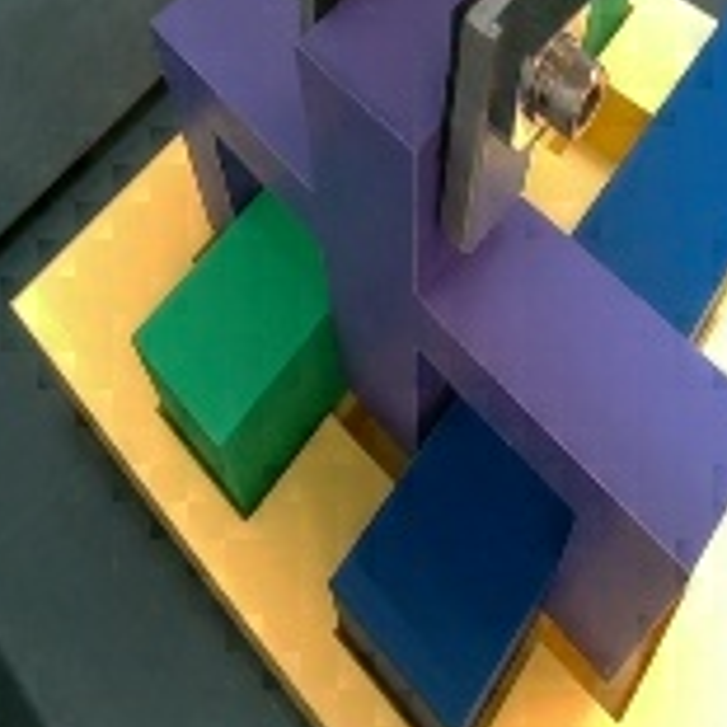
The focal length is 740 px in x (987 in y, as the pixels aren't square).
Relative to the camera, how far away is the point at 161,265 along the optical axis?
23.8cm

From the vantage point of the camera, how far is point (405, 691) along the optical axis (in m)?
0.169

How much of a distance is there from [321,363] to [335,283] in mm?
24

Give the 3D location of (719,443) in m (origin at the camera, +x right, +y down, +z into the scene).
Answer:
(0.066, 0.011, 0.137)

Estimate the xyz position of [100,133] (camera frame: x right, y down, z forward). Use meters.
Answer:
(-0.117, -0.077, 0.322)

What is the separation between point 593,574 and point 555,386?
0.122 feet

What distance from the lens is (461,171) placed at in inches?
4.93

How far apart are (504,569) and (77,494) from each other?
0.168m

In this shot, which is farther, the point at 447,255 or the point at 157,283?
the point at 157,283

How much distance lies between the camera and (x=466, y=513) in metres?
0.171

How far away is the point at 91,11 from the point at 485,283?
24.2cm

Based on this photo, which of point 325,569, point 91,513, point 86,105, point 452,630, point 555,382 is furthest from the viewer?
point 86,105

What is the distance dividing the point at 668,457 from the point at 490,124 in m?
0.058

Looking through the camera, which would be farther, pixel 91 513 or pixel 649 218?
pixel 91 513

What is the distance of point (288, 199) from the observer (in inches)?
6.93

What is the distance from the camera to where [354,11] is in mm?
135

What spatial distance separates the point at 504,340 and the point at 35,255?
235 millimetres

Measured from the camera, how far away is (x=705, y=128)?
21.2cm

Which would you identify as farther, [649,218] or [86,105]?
[86,105]

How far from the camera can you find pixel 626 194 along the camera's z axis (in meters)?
0.204

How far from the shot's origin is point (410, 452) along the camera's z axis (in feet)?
0.688

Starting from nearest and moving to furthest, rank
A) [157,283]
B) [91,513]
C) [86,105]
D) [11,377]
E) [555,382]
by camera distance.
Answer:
[555,382] < [157,283] < [91,513] < [11,377] < [86,105]

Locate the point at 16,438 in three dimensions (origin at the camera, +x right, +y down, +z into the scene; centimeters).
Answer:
(-13.0, 2.1, 27.7)
